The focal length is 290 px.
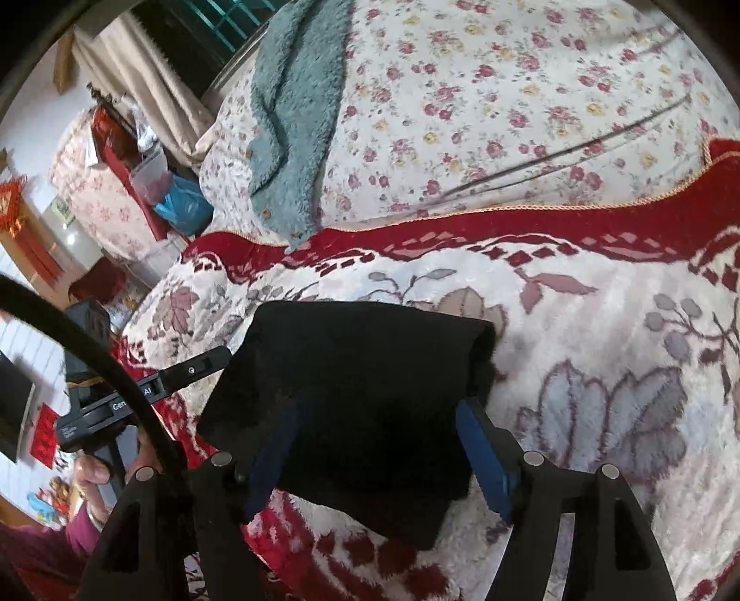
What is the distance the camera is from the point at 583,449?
0.119 m

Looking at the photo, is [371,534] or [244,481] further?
[371,534]

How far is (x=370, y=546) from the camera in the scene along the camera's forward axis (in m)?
0.146

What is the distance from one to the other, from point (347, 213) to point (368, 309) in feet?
1.259

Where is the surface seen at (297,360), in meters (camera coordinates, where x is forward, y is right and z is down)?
(0.198, -0.054, 0.025)

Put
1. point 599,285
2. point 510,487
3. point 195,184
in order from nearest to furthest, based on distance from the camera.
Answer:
point 510,487 < point 599,285 < point 195,184

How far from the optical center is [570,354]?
16.0cm

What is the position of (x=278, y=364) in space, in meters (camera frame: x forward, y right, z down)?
(0.210, -0.073, 0.029)

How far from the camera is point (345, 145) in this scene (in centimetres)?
44.5

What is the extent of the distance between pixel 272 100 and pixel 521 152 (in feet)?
1.694

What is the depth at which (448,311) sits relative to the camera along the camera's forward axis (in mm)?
238

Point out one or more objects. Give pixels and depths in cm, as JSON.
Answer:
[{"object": "flowered quilt", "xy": [509, 116], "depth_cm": 27.4}]

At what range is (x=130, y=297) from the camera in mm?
1145

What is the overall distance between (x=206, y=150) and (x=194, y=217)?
1.065ft

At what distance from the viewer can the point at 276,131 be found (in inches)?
19.23

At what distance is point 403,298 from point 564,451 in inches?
7.90

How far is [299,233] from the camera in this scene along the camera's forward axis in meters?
0.588

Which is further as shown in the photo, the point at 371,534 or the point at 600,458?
the point at 371,534
